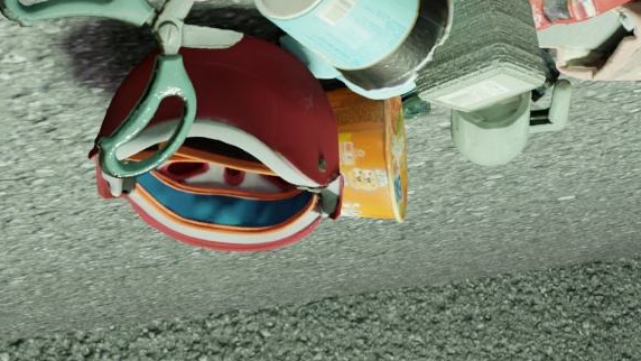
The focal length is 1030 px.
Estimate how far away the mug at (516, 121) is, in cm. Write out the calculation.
Edges: (453, 142), (569, 106)
Physical size ≈ 12.4 cm
Size in the image = sqrt((569 - 453)^2 + (142 - 106)^2) = 121 px
Distance from the camera = focal length * physical size / size in the image = 1030 * 12.4 / 121 = 105.6 cm
